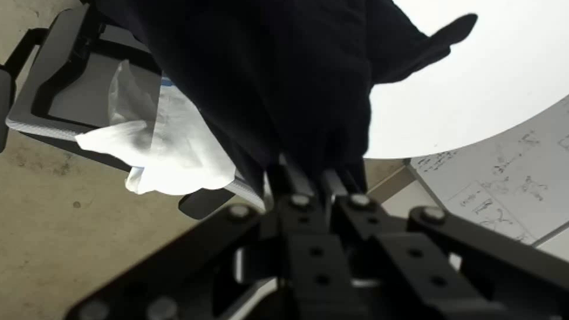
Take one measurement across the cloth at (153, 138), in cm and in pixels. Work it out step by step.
True size ≈ 17.3 cm
Edges: (108, 98), (209, 189)
Apparent size = √((209 − 108)² + (189 − 98)²) = 136 px
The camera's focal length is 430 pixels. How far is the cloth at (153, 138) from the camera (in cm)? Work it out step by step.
Distance from the camera = focal length × true size / apparent size = 430 × 17.3 / 136 = 54.7 cm
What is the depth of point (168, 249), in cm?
10.5
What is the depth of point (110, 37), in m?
0.992
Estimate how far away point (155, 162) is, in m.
0.525
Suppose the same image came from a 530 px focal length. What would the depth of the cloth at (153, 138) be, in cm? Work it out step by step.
Distance from the camera = focal length × true size / apparent size = 530 × 17.3 / 136 = 67.4 cm
